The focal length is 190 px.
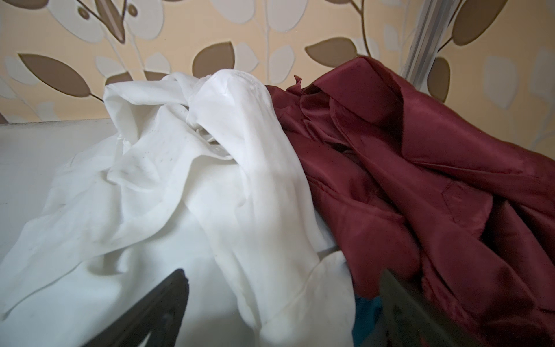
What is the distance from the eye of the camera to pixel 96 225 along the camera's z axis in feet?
0.478

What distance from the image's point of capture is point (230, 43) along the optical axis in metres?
0.393

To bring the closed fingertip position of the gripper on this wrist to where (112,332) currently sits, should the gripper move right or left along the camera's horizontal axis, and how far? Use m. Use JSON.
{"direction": "left", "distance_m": 0.049}

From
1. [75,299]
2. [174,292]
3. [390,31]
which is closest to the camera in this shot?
[174,292]

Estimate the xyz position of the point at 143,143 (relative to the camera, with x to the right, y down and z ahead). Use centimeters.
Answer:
(-13.2, -2.3, 18.6)

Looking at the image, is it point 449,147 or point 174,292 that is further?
point 449,147

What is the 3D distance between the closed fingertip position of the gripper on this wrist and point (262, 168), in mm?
67

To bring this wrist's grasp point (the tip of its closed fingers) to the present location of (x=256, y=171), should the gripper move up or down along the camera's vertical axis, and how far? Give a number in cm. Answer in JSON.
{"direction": "up", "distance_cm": 4.9}

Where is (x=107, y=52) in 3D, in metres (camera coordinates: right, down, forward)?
(-0.336, -0.210, 0.373)

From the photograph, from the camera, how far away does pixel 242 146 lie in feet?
0.471

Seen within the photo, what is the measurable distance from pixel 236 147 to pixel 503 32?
1.291 feet

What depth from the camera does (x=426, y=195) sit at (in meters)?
0.145

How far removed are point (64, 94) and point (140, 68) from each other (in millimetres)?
174

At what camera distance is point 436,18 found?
1.137 ft

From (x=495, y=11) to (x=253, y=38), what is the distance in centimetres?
37.9

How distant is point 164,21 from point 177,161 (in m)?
0.350

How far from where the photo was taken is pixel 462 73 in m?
0.329

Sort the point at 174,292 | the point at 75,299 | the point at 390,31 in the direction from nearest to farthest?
the point at 174,292, the point at 75,299, the point at 390,31

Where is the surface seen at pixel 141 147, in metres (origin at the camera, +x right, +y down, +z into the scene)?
(-0.134, -0.019, 0.185)

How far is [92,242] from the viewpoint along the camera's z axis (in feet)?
0.450

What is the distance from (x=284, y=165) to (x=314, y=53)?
0.352 m

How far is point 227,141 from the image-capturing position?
146mm

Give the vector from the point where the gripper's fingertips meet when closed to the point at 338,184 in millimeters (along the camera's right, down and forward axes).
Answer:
(44, -39, 55)

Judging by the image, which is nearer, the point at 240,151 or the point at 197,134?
the point at 240,151

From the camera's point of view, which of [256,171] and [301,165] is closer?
[256,171]

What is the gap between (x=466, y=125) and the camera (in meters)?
0.139

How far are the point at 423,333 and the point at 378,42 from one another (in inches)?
18.50
